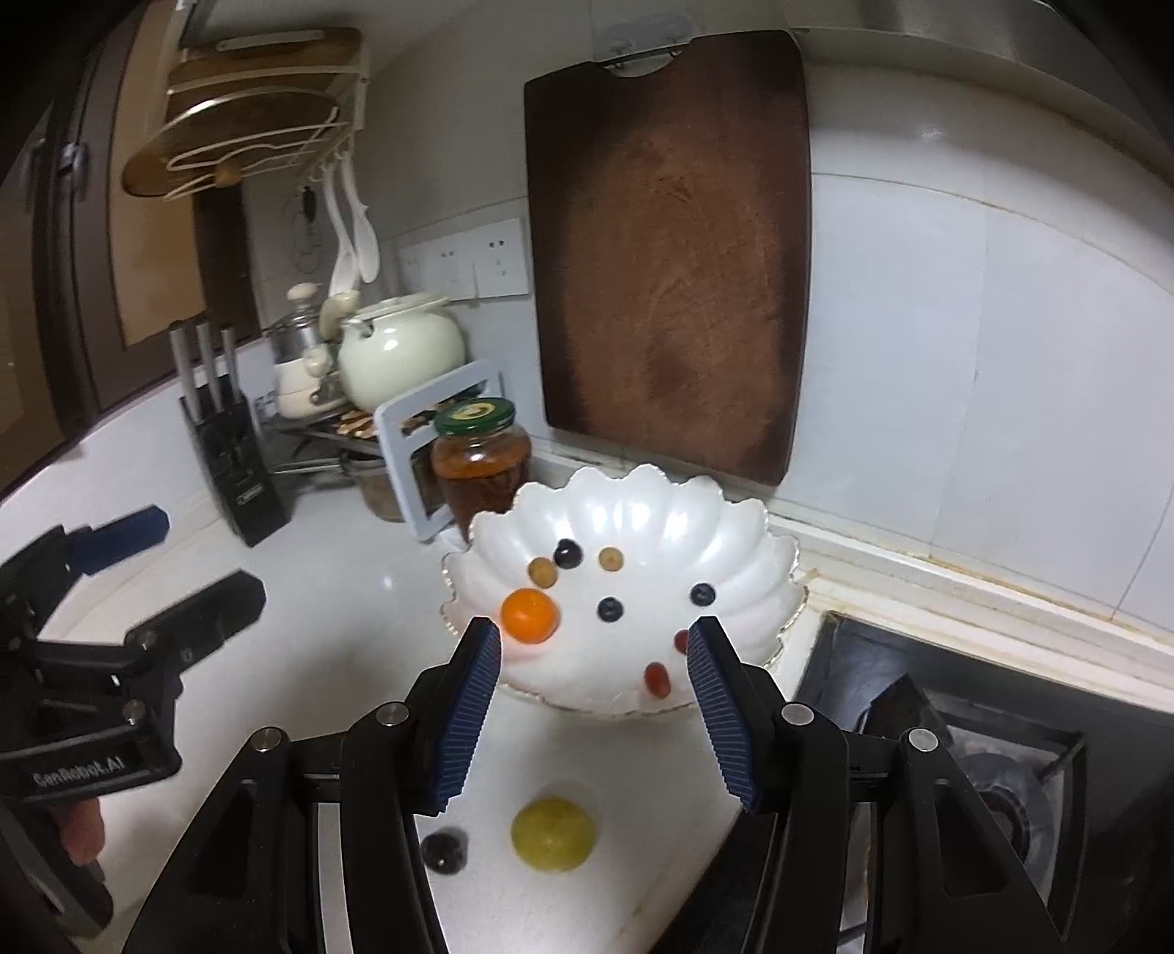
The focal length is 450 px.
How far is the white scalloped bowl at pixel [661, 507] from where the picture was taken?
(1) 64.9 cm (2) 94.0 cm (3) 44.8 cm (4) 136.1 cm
(3)

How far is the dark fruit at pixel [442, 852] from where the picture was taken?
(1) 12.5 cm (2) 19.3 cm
(2)

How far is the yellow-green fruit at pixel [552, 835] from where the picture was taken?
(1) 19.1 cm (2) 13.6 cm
(1)

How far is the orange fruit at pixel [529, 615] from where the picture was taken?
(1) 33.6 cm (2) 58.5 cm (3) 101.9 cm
(1)

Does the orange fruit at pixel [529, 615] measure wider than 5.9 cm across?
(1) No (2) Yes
(1)

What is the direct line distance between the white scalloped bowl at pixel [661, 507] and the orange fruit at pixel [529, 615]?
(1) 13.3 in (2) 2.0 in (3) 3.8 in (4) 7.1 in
(4)

